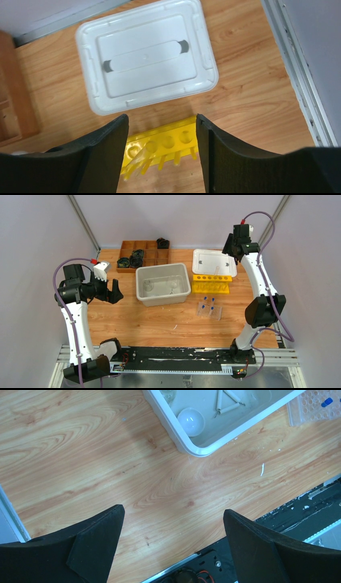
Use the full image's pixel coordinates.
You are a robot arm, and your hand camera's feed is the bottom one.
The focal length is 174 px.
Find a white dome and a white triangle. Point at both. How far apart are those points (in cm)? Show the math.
White dome: pixel (192, 421), depth ≈ 39.0 cm
White triangle: pixel (229, 400), depth ≈ 42.3 cm
Difference in the image plane ≈ 11.6 cm
Depth difference = 42.3 - 39.0 = 3.3 cm
Straight-line distance = √(difference in the image plane² + depth difference²) = √(11.6² + 3.3²) = 12.1 cm
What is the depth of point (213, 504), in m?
0.429
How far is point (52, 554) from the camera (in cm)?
6.4
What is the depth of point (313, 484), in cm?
47.3
